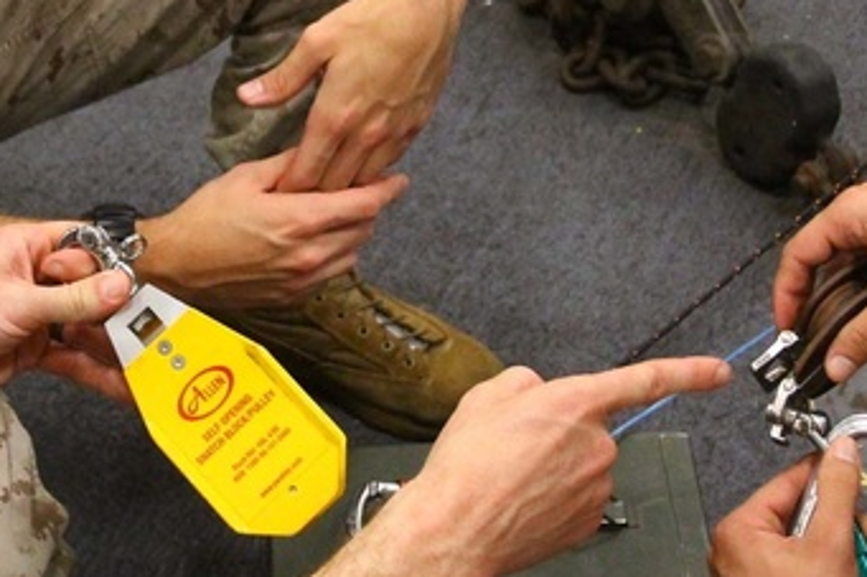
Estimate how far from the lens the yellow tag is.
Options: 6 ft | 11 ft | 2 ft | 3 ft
6 ft
